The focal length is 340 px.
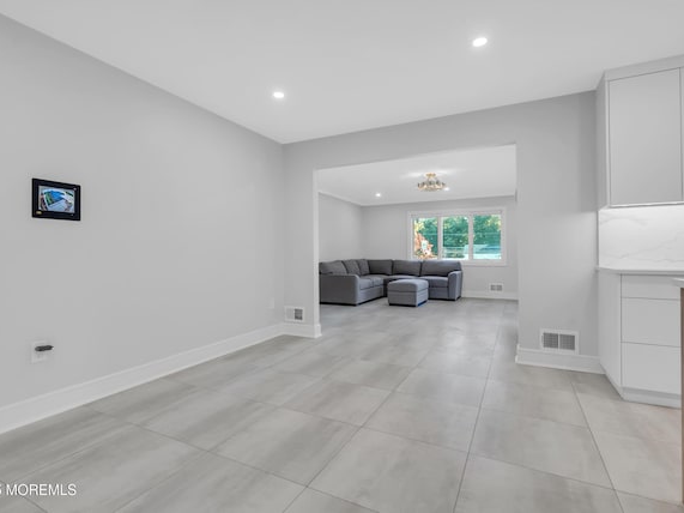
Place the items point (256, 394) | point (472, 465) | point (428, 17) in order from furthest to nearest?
point (256, 394) → point (428, 17) → point (472, 465)

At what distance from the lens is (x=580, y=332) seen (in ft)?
10.1

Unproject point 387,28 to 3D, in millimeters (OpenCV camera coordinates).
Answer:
(298, -1497, 2201)

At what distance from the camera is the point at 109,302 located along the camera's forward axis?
2.60 m

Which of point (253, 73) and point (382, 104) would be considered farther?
point (382, 104)

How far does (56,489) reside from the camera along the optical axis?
1.54 meters

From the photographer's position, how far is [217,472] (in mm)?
1644

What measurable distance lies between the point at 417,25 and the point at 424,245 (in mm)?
7204

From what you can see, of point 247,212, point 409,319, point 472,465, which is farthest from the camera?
point 409,319

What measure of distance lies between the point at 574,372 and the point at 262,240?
353cm

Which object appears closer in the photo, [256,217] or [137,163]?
[137,163]

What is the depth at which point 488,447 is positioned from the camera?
6.06ft

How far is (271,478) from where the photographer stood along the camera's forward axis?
160cm

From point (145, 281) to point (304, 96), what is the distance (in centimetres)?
218

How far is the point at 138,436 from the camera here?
197 centimetres

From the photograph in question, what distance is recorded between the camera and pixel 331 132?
4.06 meters

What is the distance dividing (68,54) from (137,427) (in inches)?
102

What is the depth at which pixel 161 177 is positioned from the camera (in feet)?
9.77

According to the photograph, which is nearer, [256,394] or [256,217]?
[256,394]

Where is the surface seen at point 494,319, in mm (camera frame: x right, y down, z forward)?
(2461, 1015, 5435)

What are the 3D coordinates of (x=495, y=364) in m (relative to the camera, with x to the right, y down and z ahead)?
(1.46, 1.03, 3.21)

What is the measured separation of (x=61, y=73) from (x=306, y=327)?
10.9ft

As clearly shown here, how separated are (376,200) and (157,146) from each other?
6.59 meters
